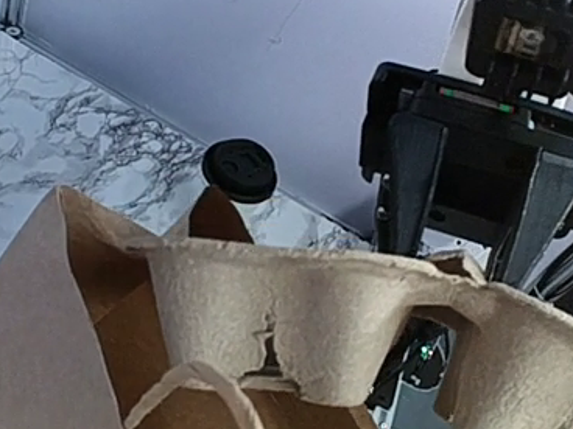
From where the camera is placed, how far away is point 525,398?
13.3cm

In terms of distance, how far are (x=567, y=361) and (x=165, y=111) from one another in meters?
0.765

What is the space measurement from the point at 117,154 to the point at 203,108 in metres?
0.177

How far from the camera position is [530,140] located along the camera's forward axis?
0.174m

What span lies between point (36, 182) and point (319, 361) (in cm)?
55.5

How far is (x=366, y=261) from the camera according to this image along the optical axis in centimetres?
13.7

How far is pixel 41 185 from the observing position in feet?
1.963

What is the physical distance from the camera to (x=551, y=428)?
13.2 cm

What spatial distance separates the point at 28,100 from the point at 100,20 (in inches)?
7.16

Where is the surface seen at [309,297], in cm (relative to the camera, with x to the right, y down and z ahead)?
(0.6, 2.3, 14.4)

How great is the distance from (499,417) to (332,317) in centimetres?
5.8

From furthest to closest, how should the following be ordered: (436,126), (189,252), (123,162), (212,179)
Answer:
(123,162)
(212,179)
(436,126)
(189,252)

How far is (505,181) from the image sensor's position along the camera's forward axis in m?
0.200

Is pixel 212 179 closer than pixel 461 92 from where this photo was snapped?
No

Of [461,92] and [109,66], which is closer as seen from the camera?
[461,92]

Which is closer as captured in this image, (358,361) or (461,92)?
(358,361)

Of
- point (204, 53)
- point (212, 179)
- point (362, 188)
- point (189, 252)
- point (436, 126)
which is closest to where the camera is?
point (189, 252)

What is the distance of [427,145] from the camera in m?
0.180

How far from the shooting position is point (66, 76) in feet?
2.422

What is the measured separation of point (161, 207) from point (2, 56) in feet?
1.211

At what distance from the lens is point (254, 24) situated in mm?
690

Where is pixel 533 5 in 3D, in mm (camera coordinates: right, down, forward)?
(62, -52, 115)

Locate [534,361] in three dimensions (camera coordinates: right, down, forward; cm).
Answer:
(6.8, 4.1, 13.0)
